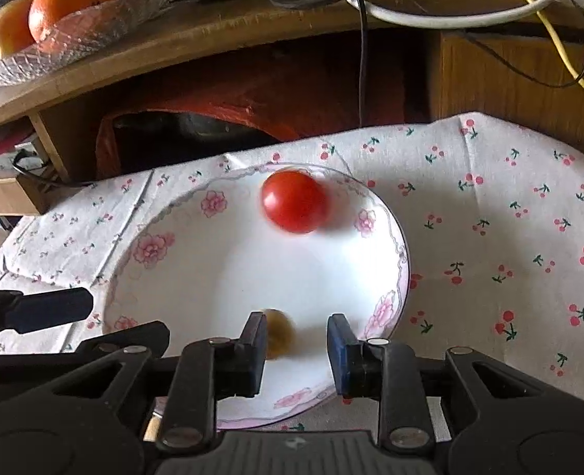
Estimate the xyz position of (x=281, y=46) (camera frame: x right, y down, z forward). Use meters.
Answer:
(-0.011, -0.204, 0.380)

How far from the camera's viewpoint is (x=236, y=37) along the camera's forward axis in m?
0.252

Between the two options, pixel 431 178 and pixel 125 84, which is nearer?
pixel 431 178

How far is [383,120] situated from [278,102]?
0.119 meters

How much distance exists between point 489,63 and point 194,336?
27.6 centimetres

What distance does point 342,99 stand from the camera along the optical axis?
37.5 cm

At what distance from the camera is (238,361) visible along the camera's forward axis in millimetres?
98

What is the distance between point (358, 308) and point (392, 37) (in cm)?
38.1

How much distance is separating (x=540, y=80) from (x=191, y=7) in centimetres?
31.5

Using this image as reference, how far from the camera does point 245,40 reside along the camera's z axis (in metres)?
0.254

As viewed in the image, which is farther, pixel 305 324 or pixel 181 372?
pixel 305 324

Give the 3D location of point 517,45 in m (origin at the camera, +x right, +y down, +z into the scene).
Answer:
(0.160, -0.136, 0.216)

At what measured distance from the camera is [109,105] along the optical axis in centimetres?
40.7

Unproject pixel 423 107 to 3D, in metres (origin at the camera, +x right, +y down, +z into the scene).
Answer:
(0.147, -0.145, 0.398)

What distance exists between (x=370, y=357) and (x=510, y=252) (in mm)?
160

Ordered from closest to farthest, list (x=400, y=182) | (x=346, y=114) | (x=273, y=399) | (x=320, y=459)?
(x=320, y=459), (x=273, y=399), (x=400, y=182), (x=346, y=114)

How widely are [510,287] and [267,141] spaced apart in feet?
0.888

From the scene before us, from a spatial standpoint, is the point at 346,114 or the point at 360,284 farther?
the point at 346,114

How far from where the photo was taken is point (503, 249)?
21.4 cm

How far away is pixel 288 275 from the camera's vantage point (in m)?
0.237

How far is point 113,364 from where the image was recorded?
81 millimetres

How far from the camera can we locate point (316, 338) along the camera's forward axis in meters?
0.202

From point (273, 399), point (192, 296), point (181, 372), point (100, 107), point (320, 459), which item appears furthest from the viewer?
point (100, 107)
